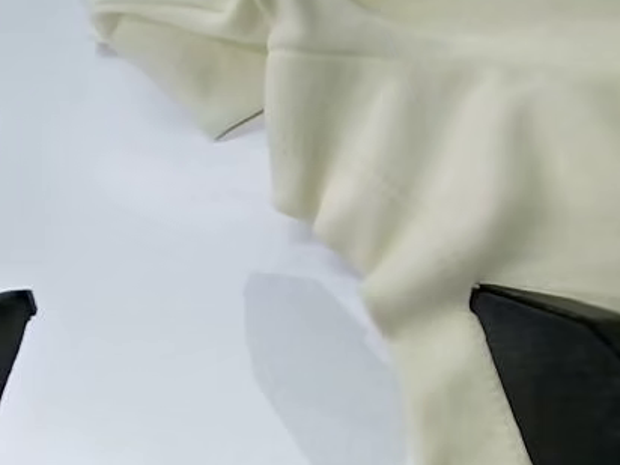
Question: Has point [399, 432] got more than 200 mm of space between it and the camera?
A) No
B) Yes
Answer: A

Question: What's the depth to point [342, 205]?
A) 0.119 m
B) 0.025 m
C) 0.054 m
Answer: A

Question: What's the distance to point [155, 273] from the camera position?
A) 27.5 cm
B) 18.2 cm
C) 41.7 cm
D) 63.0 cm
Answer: B

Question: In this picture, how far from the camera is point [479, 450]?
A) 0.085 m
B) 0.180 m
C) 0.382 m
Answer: A

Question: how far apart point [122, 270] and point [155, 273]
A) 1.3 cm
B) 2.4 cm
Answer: B

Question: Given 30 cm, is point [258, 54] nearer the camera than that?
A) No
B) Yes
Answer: B

